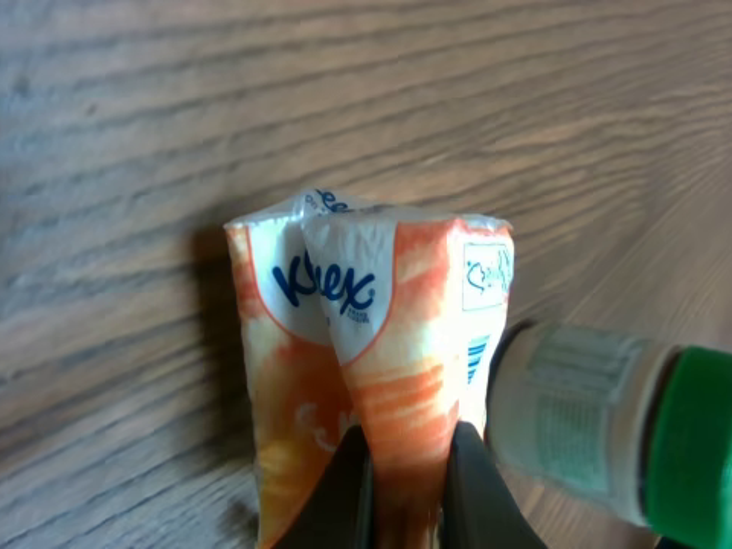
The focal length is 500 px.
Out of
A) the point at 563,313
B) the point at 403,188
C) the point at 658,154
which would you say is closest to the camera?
the point at 403,188

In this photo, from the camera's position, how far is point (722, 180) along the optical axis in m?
0.43

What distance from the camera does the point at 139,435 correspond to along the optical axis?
0.350ft

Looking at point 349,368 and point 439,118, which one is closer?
point 349,368

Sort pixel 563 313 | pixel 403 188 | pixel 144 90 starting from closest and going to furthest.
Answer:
1. pixel 144 90
2. pixel 403 188
3. pixel 563 313

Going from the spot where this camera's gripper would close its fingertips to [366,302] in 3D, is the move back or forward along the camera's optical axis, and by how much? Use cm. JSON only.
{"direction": "back", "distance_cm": 1.7}

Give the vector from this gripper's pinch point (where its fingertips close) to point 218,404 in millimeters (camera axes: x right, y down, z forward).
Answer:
(-40, -3, 23)

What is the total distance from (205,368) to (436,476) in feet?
0.20

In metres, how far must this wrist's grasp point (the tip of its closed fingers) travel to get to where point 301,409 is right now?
0.02

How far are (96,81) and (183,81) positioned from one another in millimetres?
17

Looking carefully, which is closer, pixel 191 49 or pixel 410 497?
pixel 410 497

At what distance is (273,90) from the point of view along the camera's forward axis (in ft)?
0.39

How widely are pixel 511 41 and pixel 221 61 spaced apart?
0.12 meters

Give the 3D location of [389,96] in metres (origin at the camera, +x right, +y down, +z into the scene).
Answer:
(0.007, -0.052, 0.145)

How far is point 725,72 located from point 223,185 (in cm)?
47.1

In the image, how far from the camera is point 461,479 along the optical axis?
0.07 meters

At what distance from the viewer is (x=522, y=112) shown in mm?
193

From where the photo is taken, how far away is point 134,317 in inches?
4.09

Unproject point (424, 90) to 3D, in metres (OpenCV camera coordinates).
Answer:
(0.019, -0.058, 0.154)

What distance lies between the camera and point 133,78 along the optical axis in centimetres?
9.9

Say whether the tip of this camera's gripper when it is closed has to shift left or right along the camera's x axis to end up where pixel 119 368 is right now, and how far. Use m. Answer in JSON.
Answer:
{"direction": "left", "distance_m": 0.055}

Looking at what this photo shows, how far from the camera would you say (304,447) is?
0.332 feet

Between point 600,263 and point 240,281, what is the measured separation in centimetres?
22.4

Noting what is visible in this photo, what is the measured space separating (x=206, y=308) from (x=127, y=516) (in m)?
0.05

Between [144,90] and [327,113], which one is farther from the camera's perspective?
[327,113]

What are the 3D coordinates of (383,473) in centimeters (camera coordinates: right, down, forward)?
(0.3, 3.2, 7.9)

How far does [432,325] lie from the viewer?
0.249 ft
